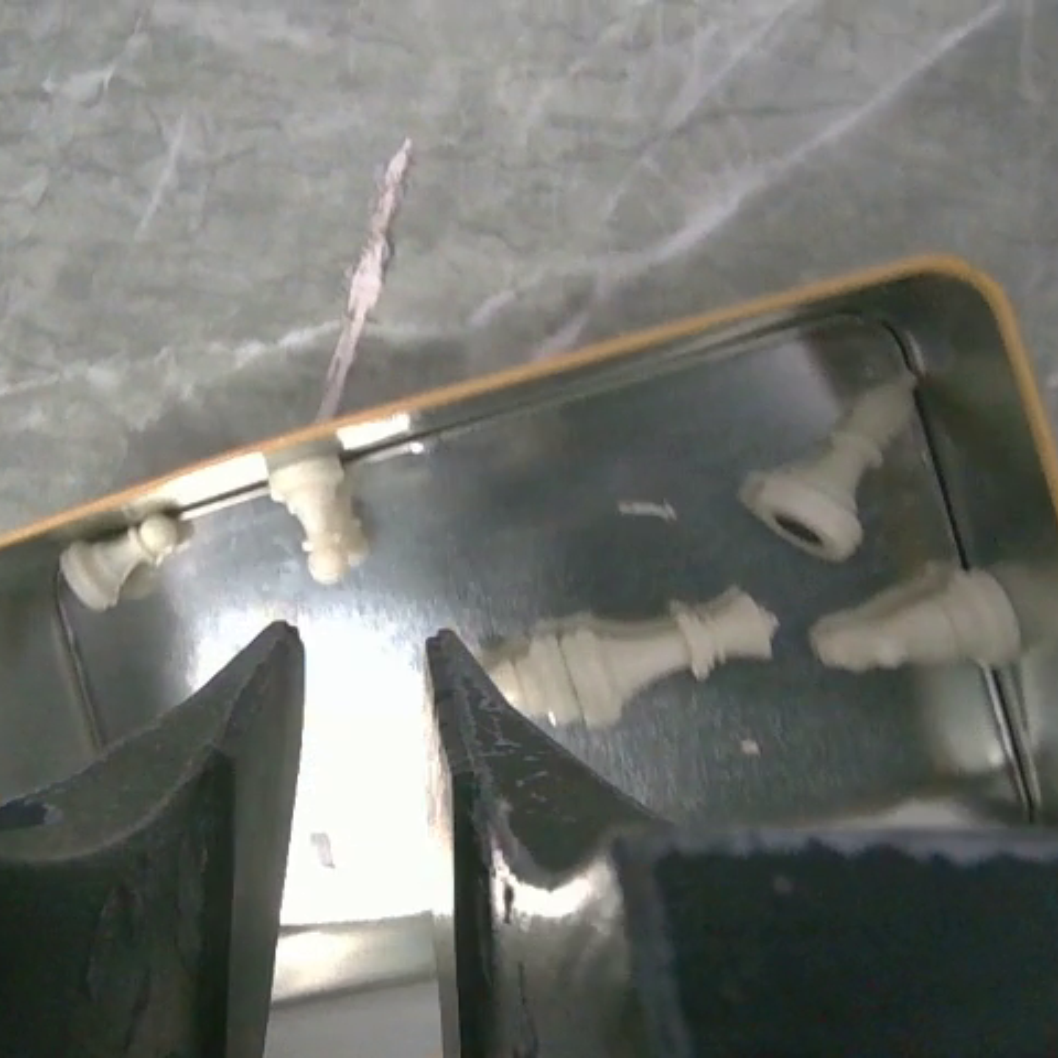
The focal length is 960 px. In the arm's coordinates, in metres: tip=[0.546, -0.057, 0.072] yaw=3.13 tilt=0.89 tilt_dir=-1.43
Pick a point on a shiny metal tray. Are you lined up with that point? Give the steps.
Shiny metal tray: pixel (549, 474)
Spot straight below the gripper: (418, 614)
Error right in the image ~ 0.027 m
Error up in the image ~ 0.030 m
Image right, in the arm's axes = (cos(yaw), sin(yaw)) = (cos(3.13), sin(3.13)) = (-1.000, 0.012)
Image up, in the arm's axes = (-sin(yaw), cos(yaw)) = (-0.012, -1.000)
Move = error right * image right + error up * image up = 0.027 * (-1.000, 0.012) + 0.030 * (-0.012, -1.000) = (-0.027, -0.030) m
Target = tip + move = (0.546, -0.057) + (-0.027, -0.030) = (0.519, -0.087) m
Length of the move = sqrt((-0.027)**2 + (-0.030)**2) = 0.040 m
Lined up (within 0.02 m)? 0.040 >= 0.02, so no
